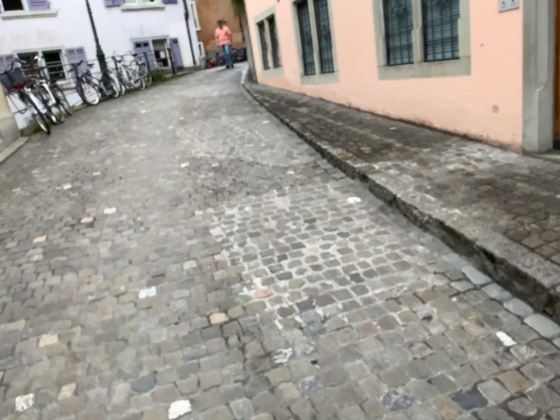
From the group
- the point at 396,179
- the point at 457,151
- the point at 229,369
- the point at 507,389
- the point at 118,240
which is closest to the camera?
the point at 507,389

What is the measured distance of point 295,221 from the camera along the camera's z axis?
3.30 m

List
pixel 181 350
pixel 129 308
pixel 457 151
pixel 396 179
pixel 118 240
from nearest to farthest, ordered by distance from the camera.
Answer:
pixel 181 350
pixel 129 308
pixel 118 240
pixel 396 179
pixel 457 151

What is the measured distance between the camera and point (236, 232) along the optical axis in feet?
10.6

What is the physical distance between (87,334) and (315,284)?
1.20 metres

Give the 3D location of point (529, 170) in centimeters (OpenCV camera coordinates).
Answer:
(192, -30, 344)

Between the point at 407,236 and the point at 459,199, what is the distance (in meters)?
0.46

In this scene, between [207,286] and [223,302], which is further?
[207,286]

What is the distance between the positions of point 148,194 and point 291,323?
2.34 metres

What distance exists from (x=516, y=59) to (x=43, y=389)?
12.3 ft

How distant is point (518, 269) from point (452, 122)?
2484 millimetres

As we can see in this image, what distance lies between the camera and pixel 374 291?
2395 mm

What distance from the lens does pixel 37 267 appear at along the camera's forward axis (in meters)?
3.05

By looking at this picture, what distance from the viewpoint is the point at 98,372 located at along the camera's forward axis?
2.04 m

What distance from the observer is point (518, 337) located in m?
1.98

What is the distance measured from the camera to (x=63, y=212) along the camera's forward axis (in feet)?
12.8

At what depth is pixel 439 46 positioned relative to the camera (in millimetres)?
4387

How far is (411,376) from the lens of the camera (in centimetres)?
183

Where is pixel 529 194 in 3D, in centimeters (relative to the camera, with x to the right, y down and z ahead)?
(168, -10, 302)

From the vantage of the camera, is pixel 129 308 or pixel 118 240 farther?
pixel 118 240

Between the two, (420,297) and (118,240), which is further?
(118,240)

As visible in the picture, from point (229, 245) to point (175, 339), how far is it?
0.95 metres

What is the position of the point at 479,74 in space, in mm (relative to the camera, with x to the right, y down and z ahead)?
(1735, -1155, 3889)
